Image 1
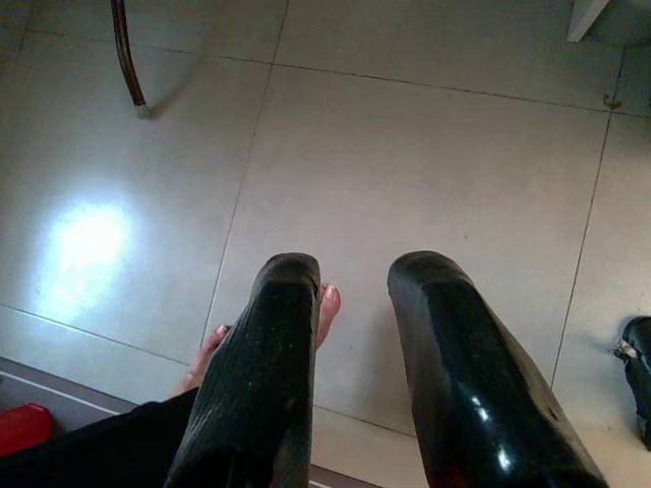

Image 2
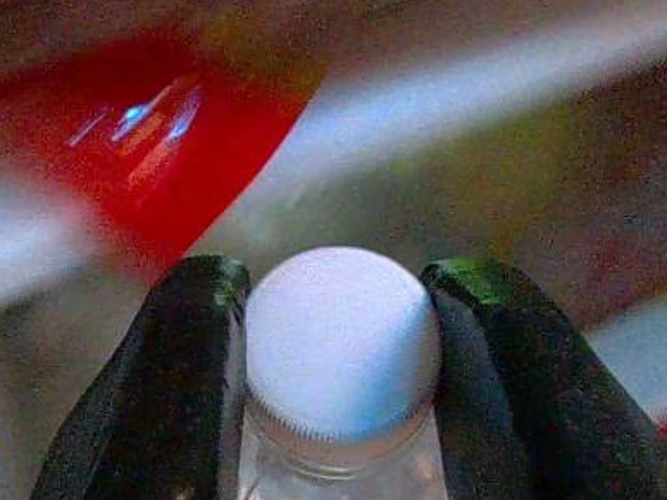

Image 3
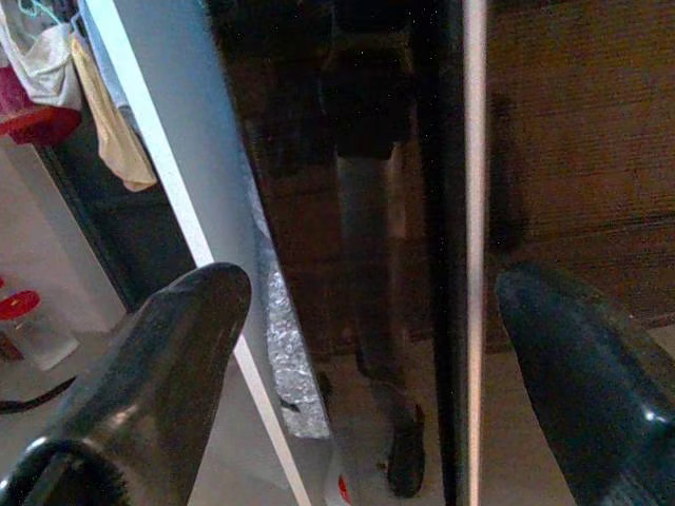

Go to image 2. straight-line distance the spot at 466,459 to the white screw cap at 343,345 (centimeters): 2.0
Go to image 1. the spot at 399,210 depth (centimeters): 67.3
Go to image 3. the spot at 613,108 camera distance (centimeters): 9.0
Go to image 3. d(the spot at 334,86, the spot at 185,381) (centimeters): 6.5
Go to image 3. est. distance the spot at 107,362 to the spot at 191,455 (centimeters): 2.0
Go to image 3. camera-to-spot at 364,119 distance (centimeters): 9.6
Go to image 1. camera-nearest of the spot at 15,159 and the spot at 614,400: spot at 614,400
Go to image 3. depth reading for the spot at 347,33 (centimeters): 8.7
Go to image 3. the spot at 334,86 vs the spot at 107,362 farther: spot at 334,86
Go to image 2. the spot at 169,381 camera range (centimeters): 6.8
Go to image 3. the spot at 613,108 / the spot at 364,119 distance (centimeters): 5.2
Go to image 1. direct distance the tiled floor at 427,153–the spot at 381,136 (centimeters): 8.1
